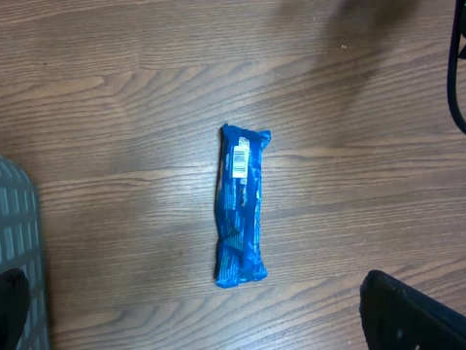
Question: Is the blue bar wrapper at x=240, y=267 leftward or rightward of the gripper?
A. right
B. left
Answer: A. right

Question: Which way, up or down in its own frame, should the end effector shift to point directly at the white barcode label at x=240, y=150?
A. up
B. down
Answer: B. down

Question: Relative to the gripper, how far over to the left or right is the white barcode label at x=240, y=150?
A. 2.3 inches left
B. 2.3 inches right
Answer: B. 2.3 inches right

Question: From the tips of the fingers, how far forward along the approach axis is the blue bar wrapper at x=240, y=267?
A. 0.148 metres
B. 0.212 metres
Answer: B. 0.212 metres

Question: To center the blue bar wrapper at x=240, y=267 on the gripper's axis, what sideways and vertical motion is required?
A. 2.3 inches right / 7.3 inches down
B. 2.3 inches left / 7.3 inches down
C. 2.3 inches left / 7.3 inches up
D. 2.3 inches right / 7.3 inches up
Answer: A. 2.3 inches right / 7.3 inches down

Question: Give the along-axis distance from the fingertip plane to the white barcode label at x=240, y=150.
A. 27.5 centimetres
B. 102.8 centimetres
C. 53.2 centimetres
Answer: A. 27.5 centimetres

